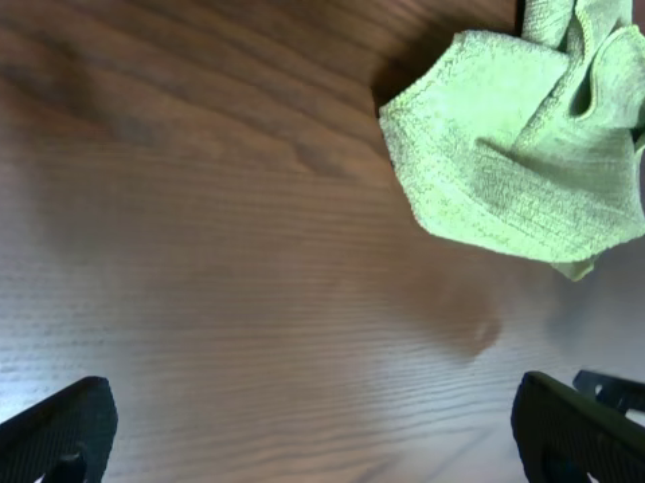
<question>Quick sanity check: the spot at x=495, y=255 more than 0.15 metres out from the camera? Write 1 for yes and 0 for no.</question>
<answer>1</answer>
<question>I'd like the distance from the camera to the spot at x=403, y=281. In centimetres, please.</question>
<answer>26.1 centimetres</answer>
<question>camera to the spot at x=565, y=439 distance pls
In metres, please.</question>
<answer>0.072 metres</answer>
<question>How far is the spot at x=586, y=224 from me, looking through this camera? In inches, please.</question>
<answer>10.3 inches</answer>
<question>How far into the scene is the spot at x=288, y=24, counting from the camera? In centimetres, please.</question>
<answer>18.3 centimetres</answer>
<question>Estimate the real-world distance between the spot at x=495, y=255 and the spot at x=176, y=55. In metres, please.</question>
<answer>0.240 metres</answer>
